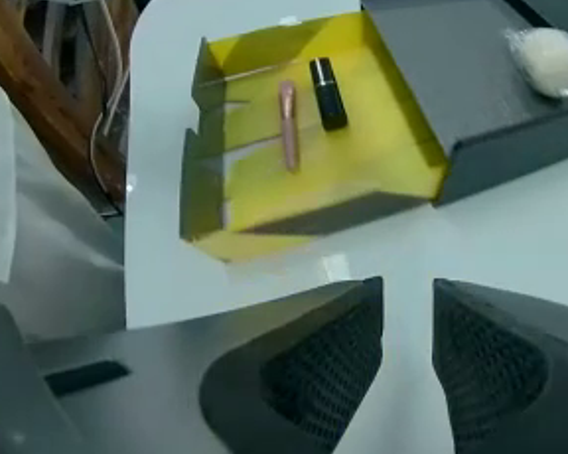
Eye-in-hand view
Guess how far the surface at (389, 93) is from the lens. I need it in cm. 23.3 cm.
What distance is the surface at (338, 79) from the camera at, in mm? 255 mm.
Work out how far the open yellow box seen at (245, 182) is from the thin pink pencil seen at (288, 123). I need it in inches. 2.3 in.
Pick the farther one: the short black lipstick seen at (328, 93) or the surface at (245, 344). The short black lipstick seen at (328, 93).
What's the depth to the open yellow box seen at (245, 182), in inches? 9.5 in.
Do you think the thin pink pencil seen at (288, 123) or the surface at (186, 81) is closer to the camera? The thin pink pencil seen at (288, 123).
